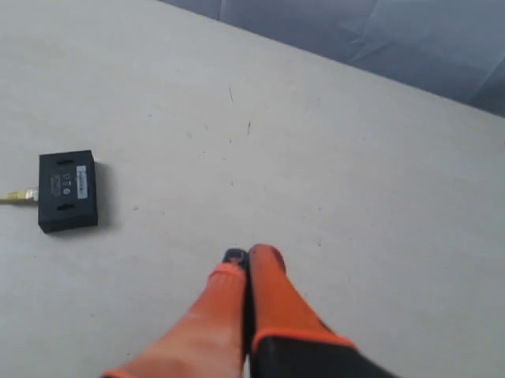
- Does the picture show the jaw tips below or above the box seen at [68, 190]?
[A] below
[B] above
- [A]
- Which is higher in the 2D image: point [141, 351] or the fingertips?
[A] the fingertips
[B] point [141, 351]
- [A]
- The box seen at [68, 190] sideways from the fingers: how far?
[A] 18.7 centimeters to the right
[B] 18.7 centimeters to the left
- [B]
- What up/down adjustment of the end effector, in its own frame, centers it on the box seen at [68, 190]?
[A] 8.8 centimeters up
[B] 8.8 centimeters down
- [B]
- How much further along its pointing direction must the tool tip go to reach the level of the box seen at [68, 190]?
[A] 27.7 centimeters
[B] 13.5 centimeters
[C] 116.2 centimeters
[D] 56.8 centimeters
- [A]
